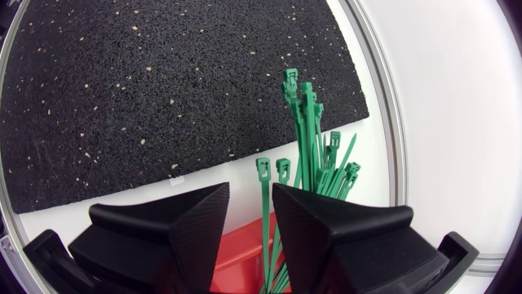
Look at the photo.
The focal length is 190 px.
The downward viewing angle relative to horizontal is 65°.
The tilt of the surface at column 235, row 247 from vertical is 32°.
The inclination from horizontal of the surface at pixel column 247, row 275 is 2°.
